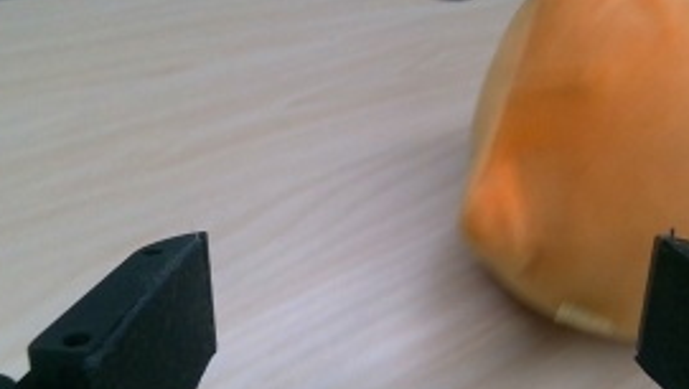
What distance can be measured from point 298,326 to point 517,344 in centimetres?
8.4

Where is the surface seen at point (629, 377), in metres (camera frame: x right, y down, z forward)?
(0.107, 0.069, 0.196)

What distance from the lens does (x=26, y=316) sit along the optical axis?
0.671 feet

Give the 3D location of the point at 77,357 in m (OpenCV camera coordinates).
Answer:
(-0.030, 0.018, 0.063)

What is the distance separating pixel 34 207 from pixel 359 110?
16.1 centimetres

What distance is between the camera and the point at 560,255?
169mm

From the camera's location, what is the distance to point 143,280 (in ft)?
0.26

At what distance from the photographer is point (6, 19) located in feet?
1.14

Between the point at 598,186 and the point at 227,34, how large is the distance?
0.26 meters

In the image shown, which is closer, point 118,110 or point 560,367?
point 560,367

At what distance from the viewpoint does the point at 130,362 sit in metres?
0.07

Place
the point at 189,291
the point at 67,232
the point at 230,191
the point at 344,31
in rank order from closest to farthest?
the point at 189,291
the point at 67,232
the point at 230,191
the point at 344,31

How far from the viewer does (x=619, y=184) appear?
160 mm

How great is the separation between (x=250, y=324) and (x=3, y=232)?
111 mm

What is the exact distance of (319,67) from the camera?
0.33 m

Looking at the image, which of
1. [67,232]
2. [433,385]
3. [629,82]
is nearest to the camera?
[629,82]

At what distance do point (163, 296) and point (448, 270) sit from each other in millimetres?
165

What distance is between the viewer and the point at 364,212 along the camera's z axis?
0.820ft

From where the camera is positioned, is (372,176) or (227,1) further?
(227,1)

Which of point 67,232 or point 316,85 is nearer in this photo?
point 67,232

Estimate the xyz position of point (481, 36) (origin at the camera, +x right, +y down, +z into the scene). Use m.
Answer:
(0.091, -0.104, 0.368)

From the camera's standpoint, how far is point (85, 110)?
0.954 ft

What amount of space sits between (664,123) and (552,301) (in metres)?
0.07
